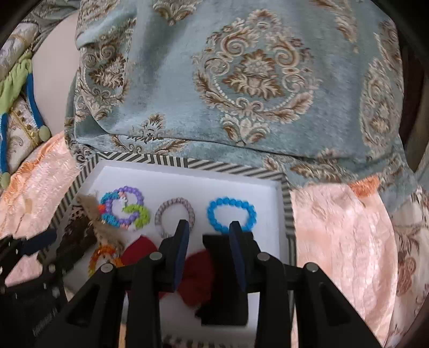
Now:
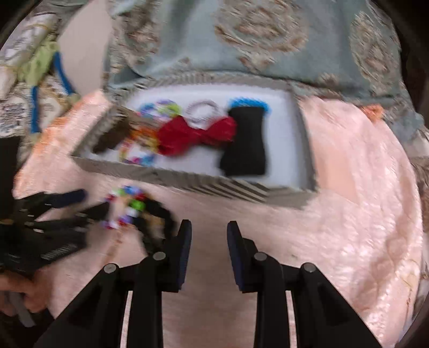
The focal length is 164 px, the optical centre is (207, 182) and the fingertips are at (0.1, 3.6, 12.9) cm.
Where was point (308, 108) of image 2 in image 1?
[300, 203]
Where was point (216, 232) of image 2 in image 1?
out of view
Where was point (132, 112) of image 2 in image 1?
[93, 206]
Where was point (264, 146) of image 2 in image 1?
[248, 301]
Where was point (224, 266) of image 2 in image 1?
out of view
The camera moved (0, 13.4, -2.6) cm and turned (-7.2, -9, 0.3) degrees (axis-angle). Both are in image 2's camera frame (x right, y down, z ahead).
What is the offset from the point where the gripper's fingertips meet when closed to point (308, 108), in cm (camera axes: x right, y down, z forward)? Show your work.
Match in image 1: (300, 203)
Lens distortion: too large to triangulate
Depth by eye ≈ 22.6 cm
Right of the camera ≈ 17.7 cm
Down from the camera ≈ -13.1 cm
Offset = (right, down, depth) − fingertips = (17.7, -13.1, 22.6) − (0.1, 3.6, 12.9) = (17.6, -16.7, 9.7) cm
Is that point where the fingertips would close? no
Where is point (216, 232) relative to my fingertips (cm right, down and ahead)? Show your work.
Match in image 1: out of view, so can't triangulate
Depth by eye ≈ 13.5 cm
Right of the camera = (x − centre x) × depth ÷ focal length = (216 − 207) × 13.5 ÷ 164 = 0.7 cm
Down from the camera = (y − centre y) × depth ÷ focal length = (232 − 182) × 13.5 ÷ 164 = 4.1 cm
Offset = (right, down, depth) − fingertips = (0.7, 4.1, 13.5) − (0.1, 3.6, 12.9) = (0.6, 0.5, 0.6) cm
Is that point where the fingertips would close? yes
